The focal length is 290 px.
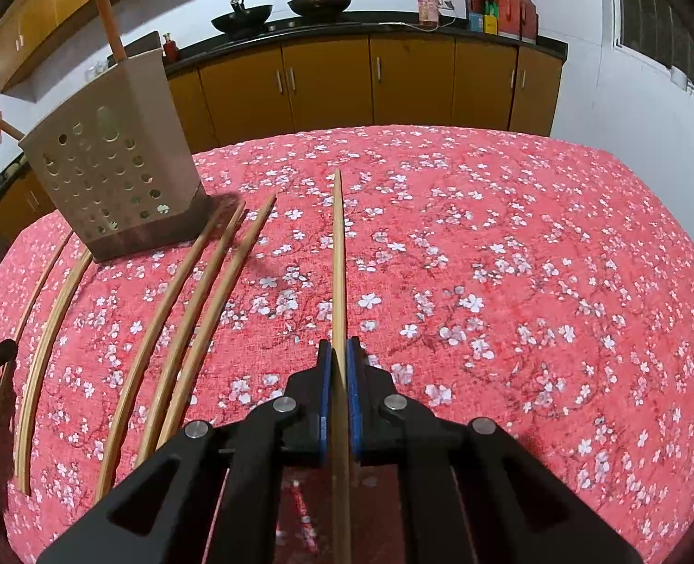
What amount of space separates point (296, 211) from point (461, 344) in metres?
0.14

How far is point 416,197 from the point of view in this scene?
8.10 inches

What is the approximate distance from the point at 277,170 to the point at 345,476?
245 millimetres

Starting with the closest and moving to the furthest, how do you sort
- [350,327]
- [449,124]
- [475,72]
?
[350,327], [475,72], [449,124]

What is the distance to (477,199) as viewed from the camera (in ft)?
0.67

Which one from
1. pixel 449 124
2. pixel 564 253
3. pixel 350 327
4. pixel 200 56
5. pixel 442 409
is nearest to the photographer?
pixel 442 409

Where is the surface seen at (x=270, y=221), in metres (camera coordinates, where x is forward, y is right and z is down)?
(0.197, -0.055, -0.043)

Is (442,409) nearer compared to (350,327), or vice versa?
(442,409)

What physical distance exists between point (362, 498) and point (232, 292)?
0.13 meters

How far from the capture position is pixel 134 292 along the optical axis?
162 mm

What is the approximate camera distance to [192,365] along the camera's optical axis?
126mm

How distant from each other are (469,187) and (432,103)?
1258 mm

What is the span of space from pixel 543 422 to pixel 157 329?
0.21m

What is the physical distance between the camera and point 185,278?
16.7 cm

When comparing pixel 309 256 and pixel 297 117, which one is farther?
pixel 297 117

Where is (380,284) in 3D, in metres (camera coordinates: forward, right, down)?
(0.155, 0.018, 0.001)

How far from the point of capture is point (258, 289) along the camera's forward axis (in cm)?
15.8

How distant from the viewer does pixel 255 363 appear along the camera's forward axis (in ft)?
0.42

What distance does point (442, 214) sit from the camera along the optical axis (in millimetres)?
191

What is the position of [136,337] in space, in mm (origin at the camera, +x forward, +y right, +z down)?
(139, -129, 35)

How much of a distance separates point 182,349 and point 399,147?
10.17 inches

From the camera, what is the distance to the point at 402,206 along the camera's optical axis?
0.652 ft

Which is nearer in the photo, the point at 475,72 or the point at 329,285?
the point at 329,285
